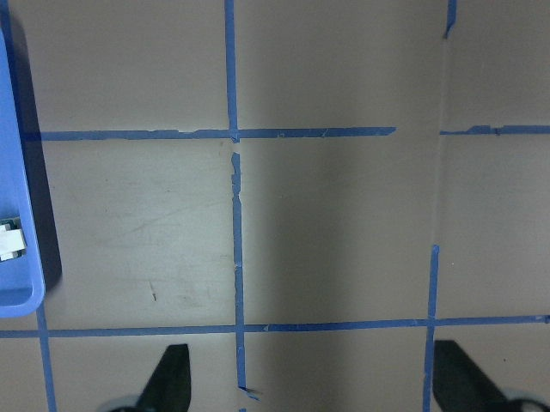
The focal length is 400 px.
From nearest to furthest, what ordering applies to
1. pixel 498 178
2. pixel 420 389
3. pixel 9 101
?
pixel 9 101 < pixel 498 178 < pixel 420 389

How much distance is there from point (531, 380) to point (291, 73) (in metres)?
0.506

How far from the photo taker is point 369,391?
52.1 centimetres

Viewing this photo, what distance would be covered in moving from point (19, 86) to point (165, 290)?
28.3cm

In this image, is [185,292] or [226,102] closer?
[226,102]

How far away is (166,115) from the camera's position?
44.8 centimetres

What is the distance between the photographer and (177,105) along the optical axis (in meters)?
0.446

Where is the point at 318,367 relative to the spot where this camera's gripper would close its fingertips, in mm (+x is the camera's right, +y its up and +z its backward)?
(39, -151, -351)

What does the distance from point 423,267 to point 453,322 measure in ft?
0.283

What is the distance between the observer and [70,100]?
1.448 feet

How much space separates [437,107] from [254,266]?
28.4 centimetres

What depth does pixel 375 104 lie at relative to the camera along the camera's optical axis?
453 millimetres

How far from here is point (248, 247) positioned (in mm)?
479

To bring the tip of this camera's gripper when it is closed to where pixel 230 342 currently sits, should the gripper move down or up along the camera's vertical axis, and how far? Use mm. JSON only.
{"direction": "down", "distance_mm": 114}

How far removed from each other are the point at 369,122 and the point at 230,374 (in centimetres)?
35.8

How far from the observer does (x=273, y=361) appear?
50.8 centimetres

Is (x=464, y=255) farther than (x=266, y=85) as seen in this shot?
Yes

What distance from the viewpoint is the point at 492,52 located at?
0.447m

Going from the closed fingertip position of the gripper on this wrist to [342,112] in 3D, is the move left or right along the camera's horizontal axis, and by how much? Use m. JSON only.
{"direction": "right", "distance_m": 0.061}

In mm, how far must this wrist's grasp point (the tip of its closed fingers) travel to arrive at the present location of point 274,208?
316

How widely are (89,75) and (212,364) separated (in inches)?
14.74

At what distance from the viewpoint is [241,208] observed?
47.0cm

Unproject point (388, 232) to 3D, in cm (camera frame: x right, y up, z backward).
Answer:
(13.3, -3.3, -48.1)

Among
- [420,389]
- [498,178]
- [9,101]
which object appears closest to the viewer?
[9,101]

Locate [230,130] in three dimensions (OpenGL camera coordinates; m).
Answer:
(-0.055, 0.085, -0.453)

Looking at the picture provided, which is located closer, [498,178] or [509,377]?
[498,178]

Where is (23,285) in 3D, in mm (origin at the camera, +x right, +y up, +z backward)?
(-307, -97, -476)
